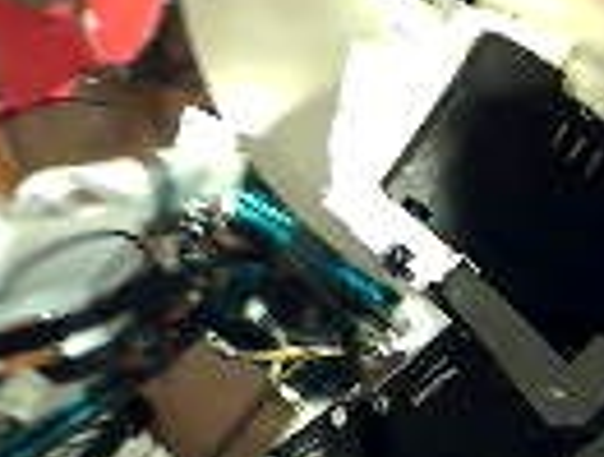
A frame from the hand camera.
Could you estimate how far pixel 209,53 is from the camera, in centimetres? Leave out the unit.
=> 44.1
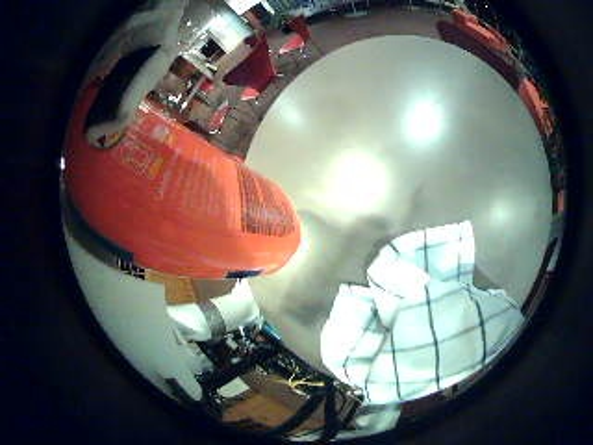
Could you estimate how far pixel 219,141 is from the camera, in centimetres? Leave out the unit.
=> 206.7
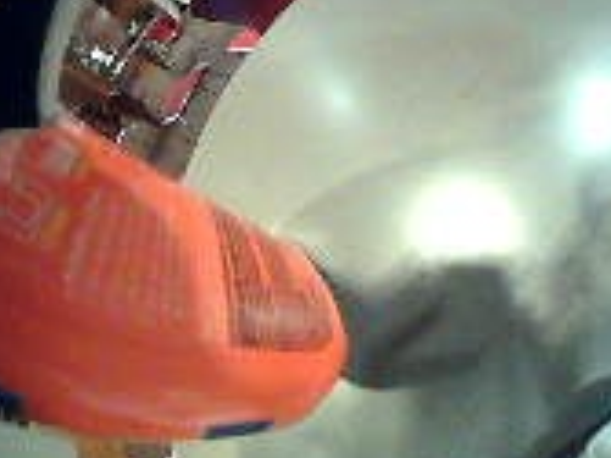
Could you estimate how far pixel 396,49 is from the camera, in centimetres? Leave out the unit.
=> 17.4
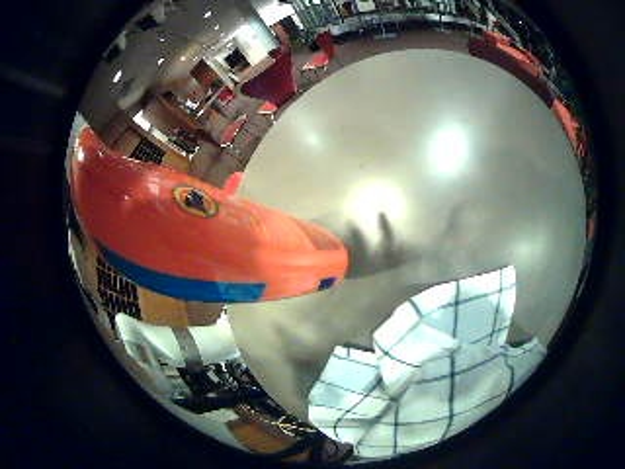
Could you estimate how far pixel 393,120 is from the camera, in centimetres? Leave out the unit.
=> 21.6
